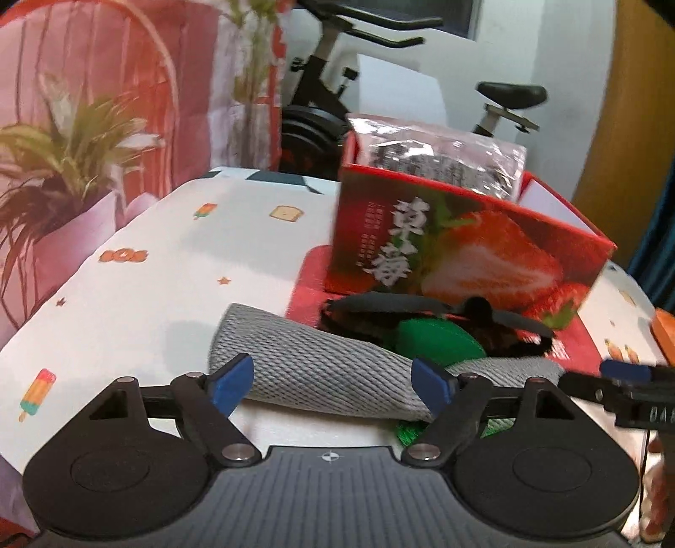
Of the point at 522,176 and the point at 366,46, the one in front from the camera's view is the point at 522,176.
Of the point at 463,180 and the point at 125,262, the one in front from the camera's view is the point at 125,262.
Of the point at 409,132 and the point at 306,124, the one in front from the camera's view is the point at 409,132.
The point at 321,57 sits 74 centimetres from the camera.
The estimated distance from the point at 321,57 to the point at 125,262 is 81 centimetres.
